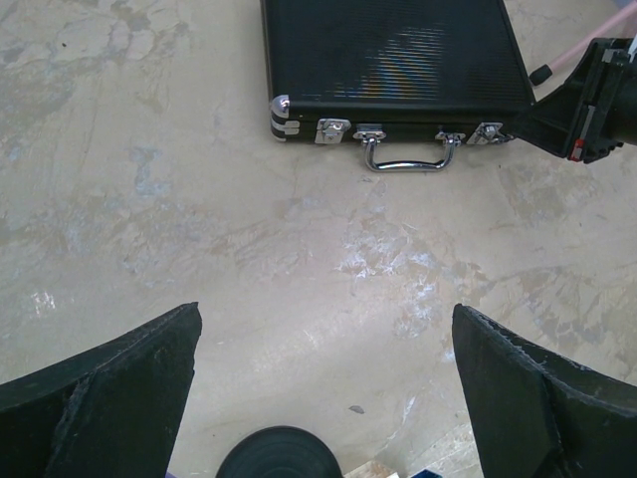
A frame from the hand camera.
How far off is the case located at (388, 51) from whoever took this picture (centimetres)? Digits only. 45
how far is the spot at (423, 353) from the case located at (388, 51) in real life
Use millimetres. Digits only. 318
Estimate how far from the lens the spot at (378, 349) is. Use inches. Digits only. 16
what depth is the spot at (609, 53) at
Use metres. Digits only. 0.32
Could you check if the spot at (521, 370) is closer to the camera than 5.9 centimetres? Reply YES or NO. NO
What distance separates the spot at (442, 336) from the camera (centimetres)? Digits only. 43
